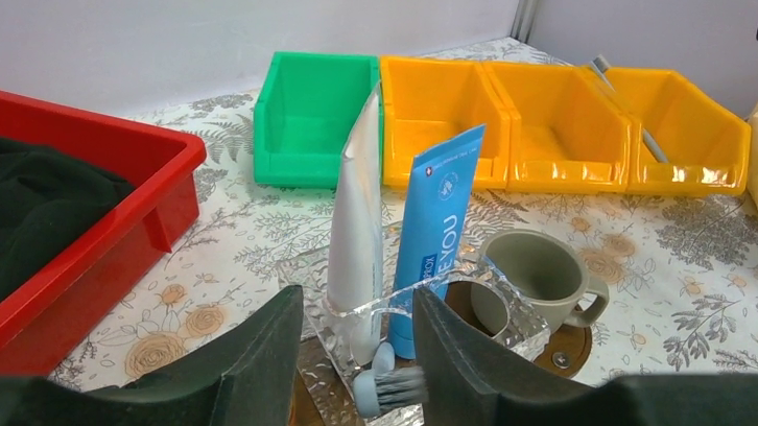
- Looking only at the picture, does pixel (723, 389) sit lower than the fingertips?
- Yep.
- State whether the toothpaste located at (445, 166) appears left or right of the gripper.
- Right!
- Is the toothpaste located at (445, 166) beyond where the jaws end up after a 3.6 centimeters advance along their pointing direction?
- Yep.
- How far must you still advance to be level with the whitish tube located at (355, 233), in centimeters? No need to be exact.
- Around 4 centimeters forward.
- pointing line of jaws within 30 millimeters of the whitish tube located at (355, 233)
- Yep.
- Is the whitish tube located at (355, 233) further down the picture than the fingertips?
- Nope.
